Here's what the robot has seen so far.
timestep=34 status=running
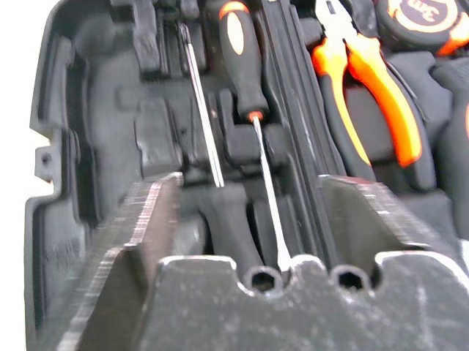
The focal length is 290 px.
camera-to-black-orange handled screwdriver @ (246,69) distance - 175 millimetres
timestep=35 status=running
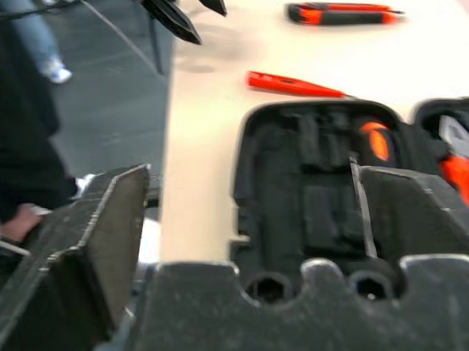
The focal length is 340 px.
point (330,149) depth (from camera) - 289 millimetres
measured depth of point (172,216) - 285 millimetres
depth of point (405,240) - 78 millimetres
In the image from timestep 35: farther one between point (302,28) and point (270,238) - point (302,28)
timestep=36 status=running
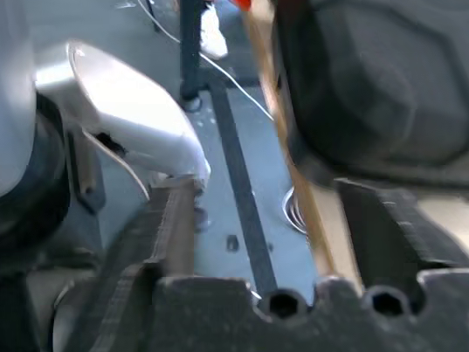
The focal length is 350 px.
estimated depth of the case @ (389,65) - 158 millimetres
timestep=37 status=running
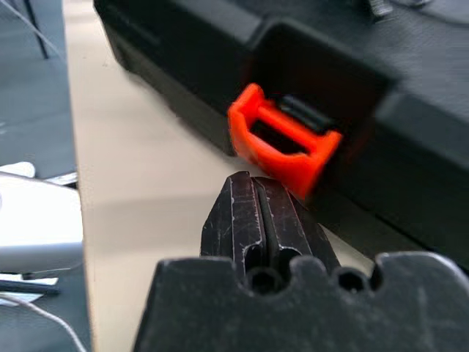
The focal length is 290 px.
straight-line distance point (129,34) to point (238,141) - 78 millimetres
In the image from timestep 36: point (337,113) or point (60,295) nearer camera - point (337,113)
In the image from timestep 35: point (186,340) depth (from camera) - 44 millimetres
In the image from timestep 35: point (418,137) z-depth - 277 millimetres
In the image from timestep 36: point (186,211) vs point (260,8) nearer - point (186,211)
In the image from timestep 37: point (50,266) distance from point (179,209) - 240 millimetres
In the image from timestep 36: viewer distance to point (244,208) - 1037 millimetres
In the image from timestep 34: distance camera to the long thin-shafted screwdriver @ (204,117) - 167 millimetres
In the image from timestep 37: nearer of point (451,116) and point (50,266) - point (451,116)
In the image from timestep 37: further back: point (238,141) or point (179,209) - point (179,209)
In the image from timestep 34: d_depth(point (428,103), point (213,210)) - 24 millimetres
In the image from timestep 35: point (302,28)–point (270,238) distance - 308 millimetres
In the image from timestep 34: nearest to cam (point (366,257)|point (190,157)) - point (366,257)
